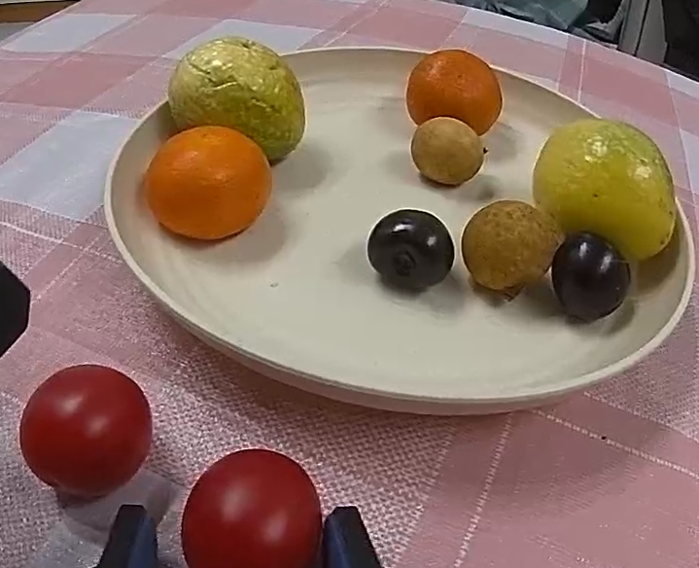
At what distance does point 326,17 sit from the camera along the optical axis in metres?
0.377

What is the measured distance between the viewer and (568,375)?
0.155m

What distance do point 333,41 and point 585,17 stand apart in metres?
1.432

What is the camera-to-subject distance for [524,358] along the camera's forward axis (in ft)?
0.535

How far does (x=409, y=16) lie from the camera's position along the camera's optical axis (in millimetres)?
387

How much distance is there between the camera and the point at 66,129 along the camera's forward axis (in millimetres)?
258

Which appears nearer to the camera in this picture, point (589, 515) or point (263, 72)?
point (589, 515)

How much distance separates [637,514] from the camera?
0.134 metres

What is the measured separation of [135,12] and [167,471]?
0.382 m

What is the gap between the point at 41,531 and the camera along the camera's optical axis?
117 mm

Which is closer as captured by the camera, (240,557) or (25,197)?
(240,557)

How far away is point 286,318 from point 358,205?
0.193 feet

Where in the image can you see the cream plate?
(403, 380)

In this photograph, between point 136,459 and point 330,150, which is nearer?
point 136,459

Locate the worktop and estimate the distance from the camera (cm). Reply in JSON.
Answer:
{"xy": [646, 507], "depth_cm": 13.5}

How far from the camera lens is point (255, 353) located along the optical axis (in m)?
0.129

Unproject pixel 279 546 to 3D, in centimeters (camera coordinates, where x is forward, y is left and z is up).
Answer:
(10.3, 1.2, -4.9)

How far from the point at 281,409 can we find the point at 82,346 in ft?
0.203

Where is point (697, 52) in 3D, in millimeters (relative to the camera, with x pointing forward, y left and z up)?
(819, -592, 402)
